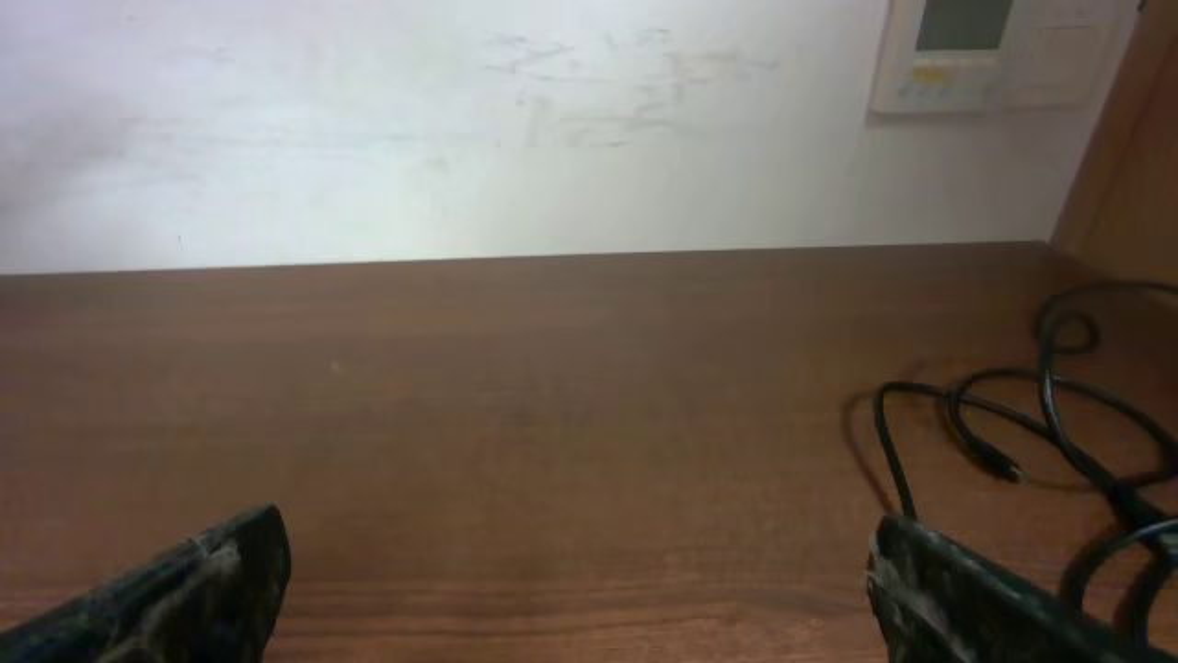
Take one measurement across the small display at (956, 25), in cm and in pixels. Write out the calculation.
Physical span ≈ 7.9 cm
Edges: (921, 25), (1004, 25)
Span in pixels = 1004 - 921 = 83 px
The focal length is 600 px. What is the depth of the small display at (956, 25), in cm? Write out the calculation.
Depth = focal length * physical span / span in pixels = 600 * 7.9 / 83 = 57.1 cm
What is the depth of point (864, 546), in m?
0.30
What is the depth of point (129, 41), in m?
0.51
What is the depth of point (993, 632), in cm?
6.8
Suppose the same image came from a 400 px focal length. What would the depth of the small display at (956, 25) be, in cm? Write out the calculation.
Depth = focal length * physical span / span in pixels = 400 * 7.9 / 83 = 38.1 cm
